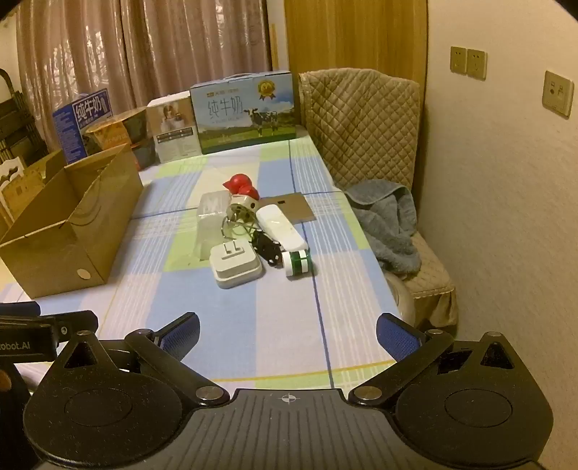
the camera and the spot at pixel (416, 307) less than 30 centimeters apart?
No.
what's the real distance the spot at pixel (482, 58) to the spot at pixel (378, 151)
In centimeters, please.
49.9 centimeters.
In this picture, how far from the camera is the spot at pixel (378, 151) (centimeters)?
85.4 centimeters.
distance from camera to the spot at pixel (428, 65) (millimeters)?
705 millimeters.
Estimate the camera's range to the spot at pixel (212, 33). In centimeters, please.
115.0 centimeters.
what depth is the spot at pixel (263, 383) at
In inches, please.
9.7 inches.
